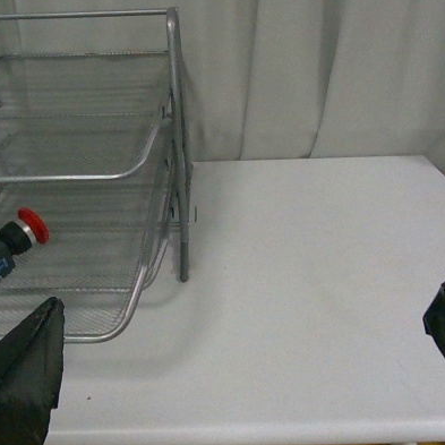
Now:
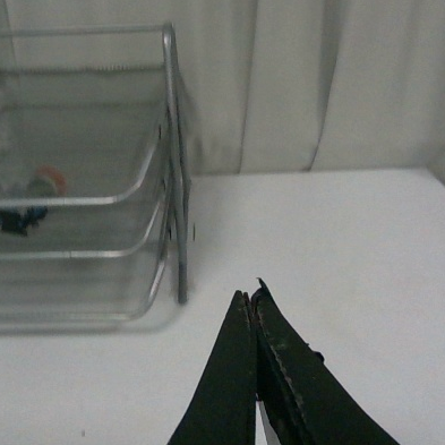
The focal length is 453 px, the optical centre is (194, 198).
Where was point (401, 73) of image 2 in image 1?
[400, 60]
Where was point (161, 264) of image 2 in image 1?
[163, 244]
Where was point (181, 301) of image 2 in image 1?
[183, 278]
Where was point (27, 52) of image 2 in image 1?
[34, 38]
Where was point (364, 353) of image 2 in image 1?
[358, 328]
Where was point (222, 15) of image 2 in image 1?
[225, 2]
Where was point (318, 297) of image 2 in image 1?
[316, 275]
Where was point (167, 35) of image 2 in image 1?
[170, 20]
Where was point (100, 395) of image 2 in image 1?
[104, 364]
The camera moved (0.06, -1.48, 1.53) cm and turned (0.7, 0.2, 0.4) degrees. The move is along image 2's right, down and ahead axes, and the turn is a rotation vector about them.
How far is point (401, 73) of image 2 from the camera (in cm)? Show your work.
In image 1: (400, 60)
Lens distortion: small
Without the rotation = (400, 60) rotated by (-0.7, -0.2, -0.4) degrees = (396, 65)
Disparity in y = 65 - 73 = -8 px, too small to triangulate
Depth: about 62.0 cm
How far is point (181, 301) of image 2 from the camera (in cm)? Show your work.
In image 1: (183, 278)
Lens distortion: small
Without the rotation = (183, 278) rotated by (-0.7, -0.2, -0.4) degrees = (182, 284)
Disparity in y = 284 - 301 = -17 px
Pixels from centre = 284 - 198 = 86 px
Depth = (focal length * move down - pixels from centre * move ahead) / disparity = (453 * (-1.48) - 86 * 1.53) / (-17) = (-670.44 - 131.58) / (-17) = -802.02 / (-17) = 47.2 cm
